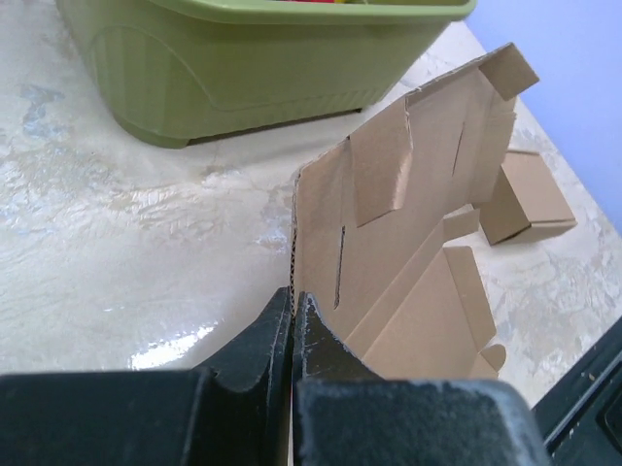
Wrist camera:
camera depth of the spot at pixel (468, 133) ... 307 millimetres.
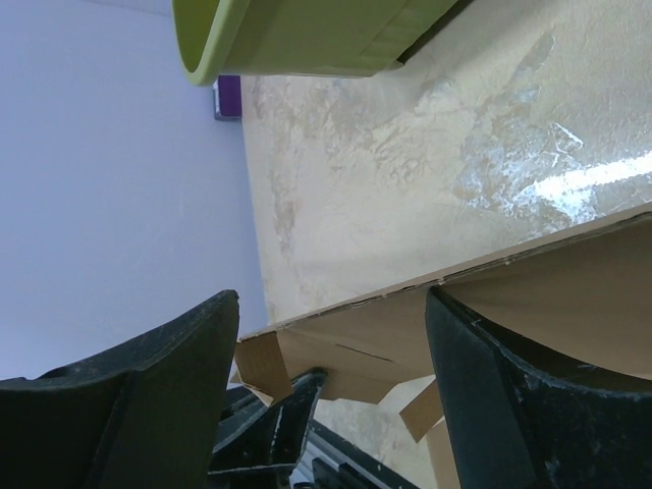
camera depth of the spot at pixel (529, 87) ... 239 millimetres.
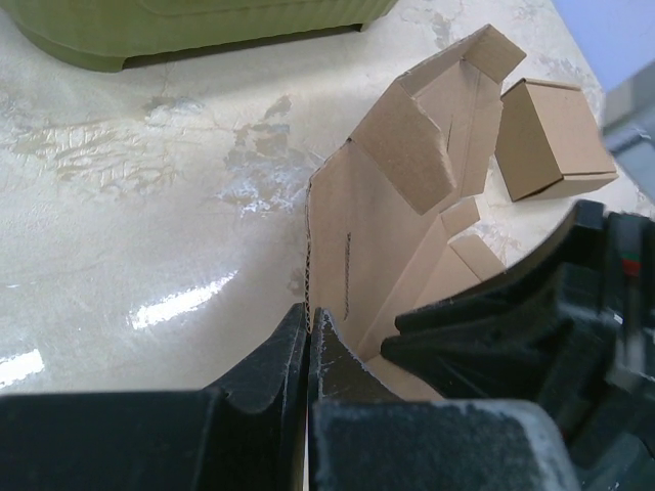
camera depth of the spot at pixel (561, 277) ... 134 millimetres.
